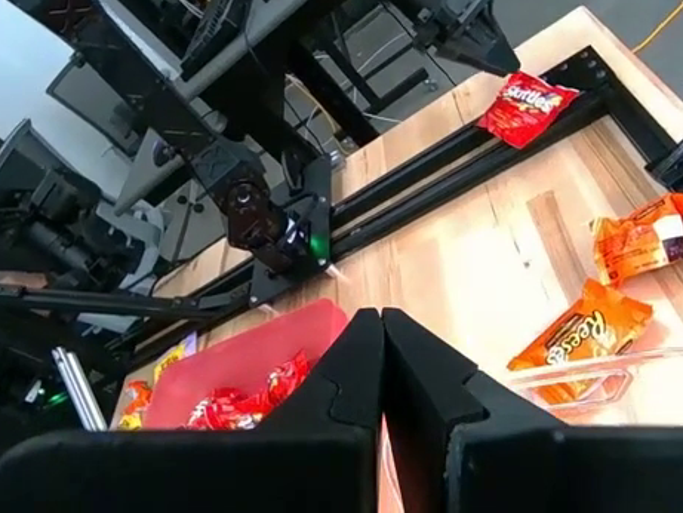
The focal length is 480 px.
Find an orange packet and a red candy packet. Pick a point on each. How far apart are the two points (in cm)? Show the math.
Orange packet: at (642, 239), depth ≈ 31.1 cm
Red candy packet: at (529, 104), depth ≈ 45.3 cm
Offset in the image plane ≈ 13.1 cm
Depth offset = 45.3 - 31.1 = 14.2 cm
Total distance = sqrt(offset in the image plane^2 + depth offset^2) = sqrt(13.1^2 + 14.2^2) = 19.3 cm
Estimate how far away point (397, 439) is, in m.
0.09
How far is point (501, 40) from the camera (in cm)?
44.9
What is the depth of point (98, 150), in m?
3.02
